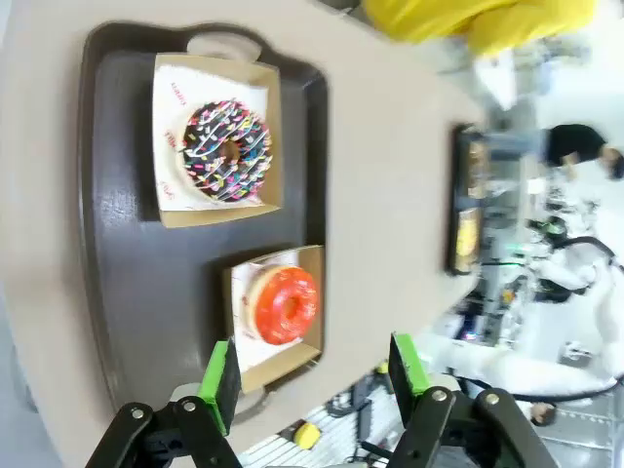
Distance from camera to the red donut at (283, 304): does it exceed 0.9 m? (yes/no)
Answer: no
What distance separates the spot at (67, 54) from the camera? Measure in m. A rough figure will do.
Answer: 0.21 m from the camera.
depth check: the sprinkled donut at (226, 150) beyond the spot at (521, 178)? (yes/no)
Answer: no
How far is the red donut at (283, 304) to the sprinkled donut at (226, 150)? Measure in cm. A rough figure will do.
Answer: 17 cm
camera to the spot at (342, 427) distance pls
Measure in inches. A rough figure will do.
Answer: It's roughly 34 in from the lens.
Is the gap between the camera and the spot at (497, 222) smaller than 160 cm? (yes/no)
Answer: no
